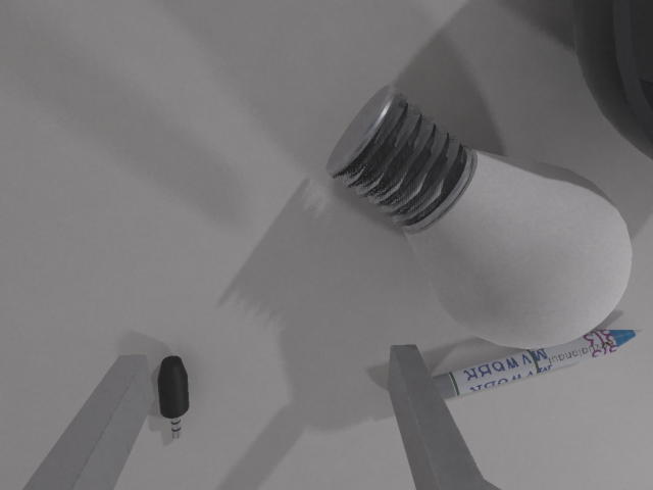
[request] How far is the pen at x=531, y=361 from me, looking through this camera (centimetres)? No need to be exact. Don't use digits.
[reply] fifteen centimetres
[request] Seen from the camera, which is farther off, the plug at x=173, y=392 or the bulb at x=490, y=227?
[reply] the plug
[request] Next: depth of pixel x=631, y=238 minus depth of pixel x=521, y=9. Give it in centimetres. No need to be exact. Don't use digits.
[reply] three centimetres
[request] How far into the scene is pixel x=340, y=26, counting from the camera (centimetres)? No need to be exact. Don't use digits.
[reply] eleven centimetres
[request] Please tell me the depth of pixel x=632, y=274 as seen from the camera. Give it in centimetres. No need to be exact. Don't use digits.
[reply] fourteen centimetres
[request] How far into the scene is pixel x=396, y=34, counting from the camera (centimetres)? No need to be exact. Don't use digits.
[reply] eleven centimetres
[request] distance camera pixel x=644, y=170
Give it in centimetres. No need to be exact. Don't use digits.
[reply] thirteen centimetres
